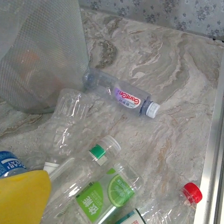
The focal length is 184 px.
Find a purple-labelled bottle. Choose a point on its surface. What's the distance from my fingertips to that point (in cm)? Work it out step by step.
Where the fingertips would meet: at (141, 181), depth ≈ 9.3 cm
Purple-labelled bottle: at (122, 95), depth ≈ 38.3 cm
Ahead = object depth − fingertip depth = 38.3 − 9.3 = 29.0 cm
Right of the fingertips ≈ -3.5 cm
Down from the fingertips ≈ -7.0 cm
Distance = √(ahead² + right² + down²) = √(29.0² + (-3.5)² + (-7.0)²) = 30.0 cm
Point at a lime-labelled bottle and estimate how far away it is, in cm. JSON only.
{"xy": [104, 191], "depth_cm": 27.6}
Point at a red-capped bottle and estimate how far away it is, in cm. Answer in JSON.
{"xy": [191, 193], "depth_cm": 29.0}
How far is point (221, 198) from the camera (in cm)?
32.8
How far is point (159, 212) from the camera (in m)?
0.312
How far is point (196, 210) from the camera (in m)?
0.315
